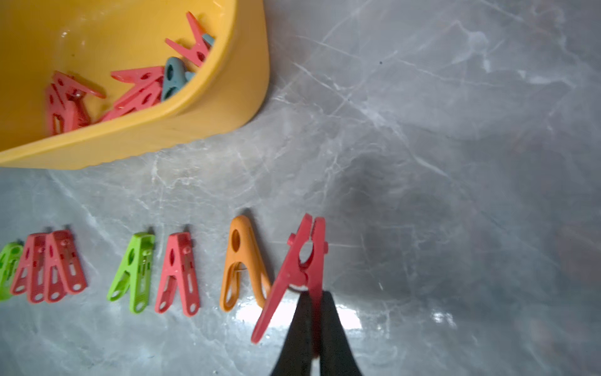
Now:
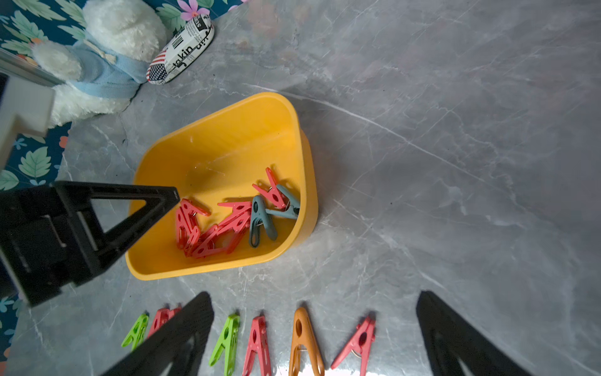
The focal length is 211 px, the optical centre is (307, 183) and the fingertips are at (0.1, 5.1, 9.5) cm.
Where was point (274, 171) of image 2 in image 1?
[203, 23]
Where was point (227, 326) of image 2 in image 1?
[132, 247]
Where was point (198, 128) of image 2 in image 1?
out of view
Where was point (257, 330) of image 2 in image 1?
[175, 249]
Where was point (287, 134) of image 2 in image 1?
out of view
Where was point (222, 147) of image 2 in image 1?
out of view
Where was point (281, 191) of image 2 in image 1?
[208, 41]
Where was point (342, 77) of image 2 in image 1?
out of view
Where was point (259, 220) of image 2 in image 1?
[174, 90]
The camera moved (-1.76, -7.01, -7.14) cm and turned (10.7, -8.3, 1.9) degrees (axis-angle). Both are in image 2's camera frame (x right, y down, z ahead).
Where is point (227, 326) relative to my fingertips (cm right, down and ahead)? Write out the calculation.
Same point in image 1: (132, 247)
Lens distortion: small
With the camera's turn undone = (132, 247) rotated by (-10.7, 8.3, -1.9) degrees = (170, 289)
Shift in x = 170 - 227 = -57 px
Pixels from centre = 170 - 307 = -137 px
Depth = (focal length · move right - pixels from centre · move ahead) / shift = (211 · (-1.76) - (-137) · (-7.14)) / (-57) = (-371.36 - 978.18) / (-57) = -1349.54 / (-57) = 23.7 cm
Right of the camera ≈ -9.1 cm
Down from the camera ≈ 15.0 cm
From the fingertips = (right, down, depth) - fingertips = (-9.1, 15.0, 23.7) - (0.1, 5.1, 9.5) = (-9.2, 9.9, 14.2) cm
Between the fingers? no
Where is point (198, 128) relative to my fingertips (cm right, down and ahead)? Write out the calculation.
Same point in image 1: out of view, so can't triangulate
Depth ≈ 26.1 cm
Right of the camera ≈ -13.6 cm
Down from the camera ≈ -6.4 cm
From the fingertips = (right, down, depth) - fingertips = (-13.6, -6.4, 26.1) - (0.1, 5.1, 9.5) = (-13.7, -11.5, 16.6) cm
Between the fingers? no
